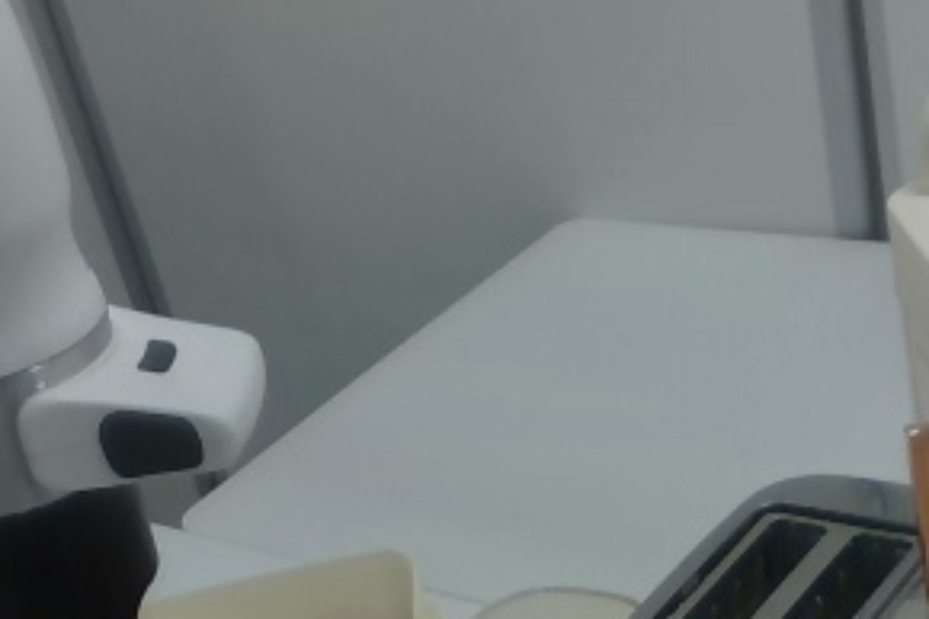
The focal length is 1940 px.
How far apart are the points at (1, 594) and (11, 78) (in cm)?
17.2
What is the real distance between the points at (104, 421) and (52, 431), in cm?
1.6
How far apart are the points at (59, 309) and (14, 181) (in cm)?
4.5
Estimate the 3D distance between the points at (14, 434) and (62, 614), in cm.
7.2
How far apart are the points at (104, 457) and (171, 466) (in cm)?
2.1
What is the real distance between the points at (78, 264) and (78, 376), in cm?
3.8
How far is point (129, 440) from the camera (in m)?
0.623
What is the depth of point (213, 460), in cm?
62.7
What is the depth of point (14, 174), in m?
0.584
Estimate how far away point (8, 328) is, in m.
0.602
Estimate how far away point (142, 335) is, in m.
0.649
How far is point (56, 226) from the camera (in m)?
0.608
